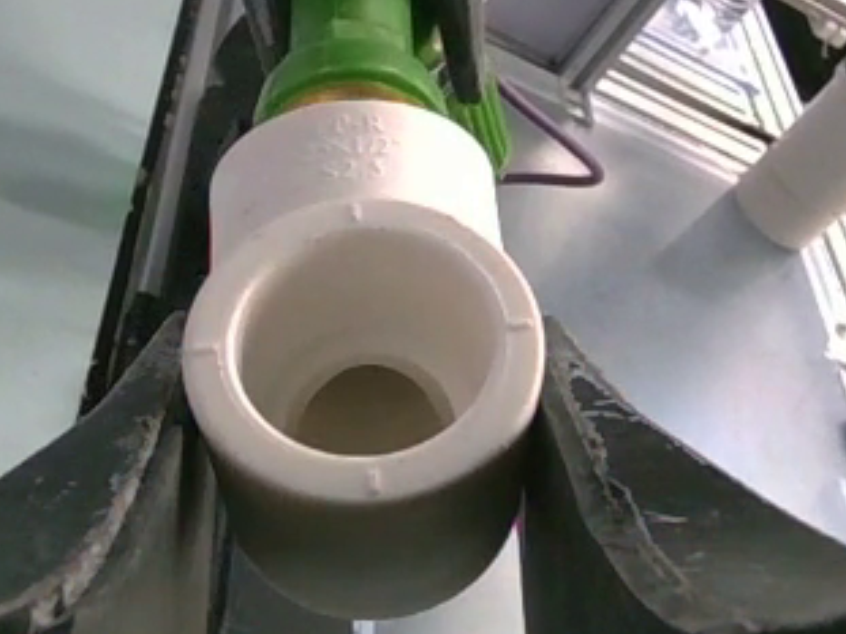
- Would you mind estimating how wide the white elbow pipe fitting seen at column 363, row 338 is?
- Approx. 0.035 m.
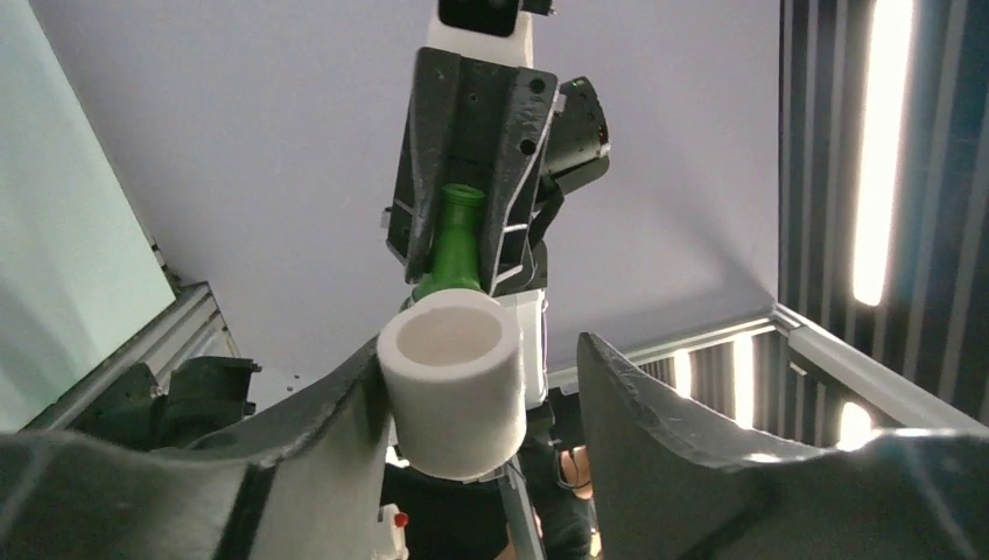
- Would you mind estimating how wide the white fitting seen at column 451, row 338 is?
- Approx. 0.032 m.
